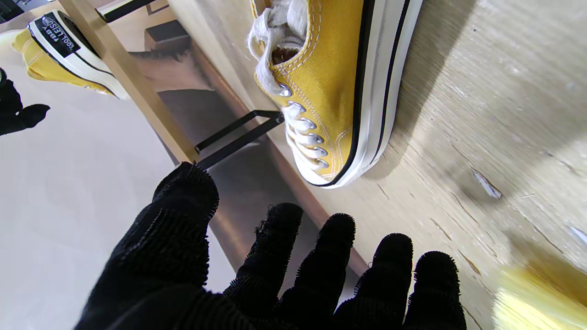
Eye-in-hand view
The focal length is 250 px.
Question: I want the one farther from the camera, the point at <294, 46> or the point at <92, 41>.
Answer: point at <92, 41>

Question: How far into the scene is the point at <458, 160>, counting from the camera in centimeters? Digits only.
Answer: 13.4

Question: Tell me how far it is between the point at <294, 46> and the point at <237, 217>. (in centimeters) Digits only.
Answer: 45.0

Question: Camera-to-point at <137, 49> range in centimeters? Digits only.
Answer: 70.0

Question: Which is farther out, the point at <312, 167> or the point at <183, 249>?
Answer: point at <312, 167>

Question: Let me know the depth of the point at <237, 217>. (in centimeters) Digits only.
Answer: 52.1

